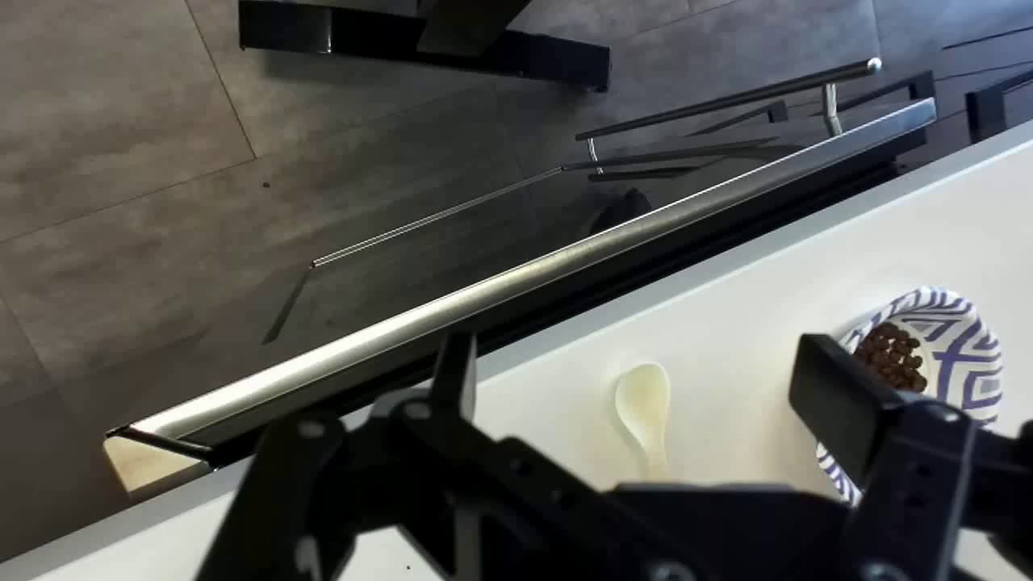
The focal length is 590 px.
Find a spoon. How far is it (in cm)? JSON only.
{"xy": [643, 386], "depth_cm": 35.7}
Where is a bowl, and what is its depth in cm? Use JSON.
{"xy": [934, 313], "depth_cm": 38.1}
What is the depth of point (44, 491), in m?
1.06
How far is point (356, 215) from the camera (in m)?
1.13
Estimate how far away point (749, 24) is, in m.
1.26
